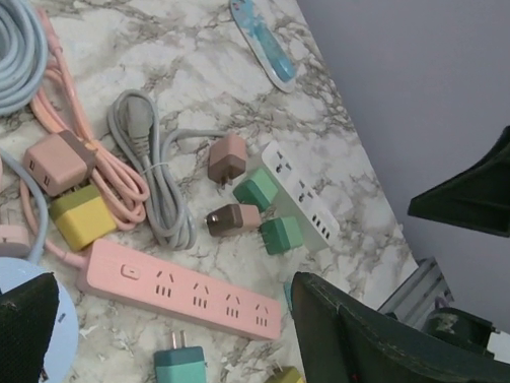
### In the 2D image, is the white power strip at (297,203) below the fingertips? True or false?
False.

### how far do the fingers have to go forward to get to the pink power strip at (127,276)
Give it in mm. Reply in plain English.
Roughly 128mm ahead of the tips.

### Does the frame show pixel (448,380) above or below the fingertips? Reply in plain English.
In the frame, pixel (448,380) is below the fingertips.

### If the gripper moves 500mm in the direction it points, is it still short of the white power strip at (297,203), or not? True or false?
False

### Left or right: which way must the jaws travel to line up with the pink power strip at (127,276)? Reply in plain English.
The pink power strip at (127,276)? left.

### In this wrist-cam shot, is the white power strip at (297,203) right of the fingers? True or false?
True

